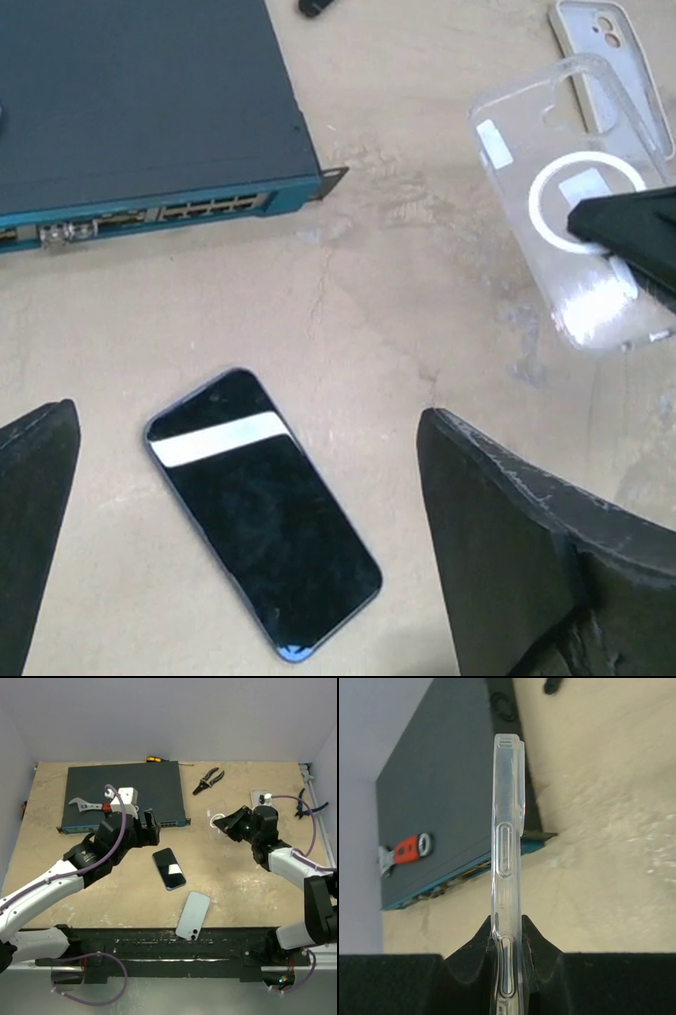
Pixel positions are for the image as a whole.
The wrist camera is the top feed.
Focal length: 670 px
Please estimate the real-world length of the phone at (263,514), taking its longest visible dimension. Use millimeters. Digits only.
147
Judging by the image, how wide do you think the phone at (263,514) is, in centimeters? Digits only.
6.9
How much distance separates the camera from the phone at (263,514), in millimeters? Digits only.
353
